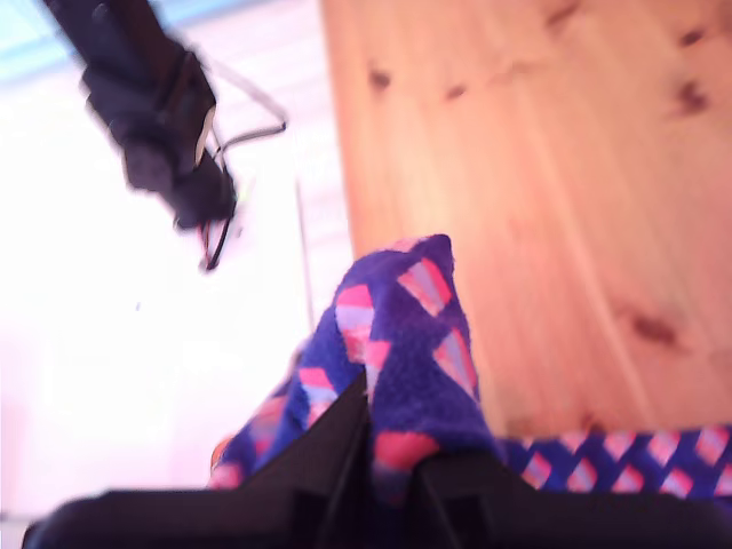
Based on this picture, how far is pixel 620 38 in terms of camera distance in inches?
19.40

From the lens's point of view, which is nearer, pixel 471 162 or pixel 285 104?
pixel 471 162

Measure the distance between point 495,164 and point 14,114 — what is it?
60.3 cm

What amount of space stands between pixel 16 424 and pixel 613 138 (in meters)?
0.553

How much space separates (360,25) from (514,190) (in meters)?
0.292

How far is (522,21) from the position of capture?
21.01 inches

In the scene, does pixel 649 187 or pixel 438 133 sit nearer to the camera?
pixel 649 187

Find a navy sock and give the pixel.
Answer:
[400, 332]

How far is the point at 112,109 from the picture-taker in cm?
34.3

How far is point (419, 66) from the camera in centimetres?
53.6

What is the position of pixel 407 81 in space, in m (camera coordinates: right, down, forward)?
(0.035, -0.200, 0.530)

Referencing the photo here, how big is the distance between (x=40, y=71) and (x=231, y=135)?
0.343m

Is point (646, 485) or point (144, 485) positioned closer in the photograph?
point (646, 485)

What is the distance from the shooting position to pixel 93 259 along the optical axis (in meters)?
0.493

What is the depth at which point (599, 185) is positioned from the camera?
0.422 m

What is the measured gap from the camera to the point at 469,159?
465 millimetres

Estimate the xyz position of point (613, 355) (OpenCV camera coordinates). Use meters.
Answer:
(0.164, 0.053, 0.356)

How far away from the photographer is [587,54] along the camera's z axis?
49.3 cm
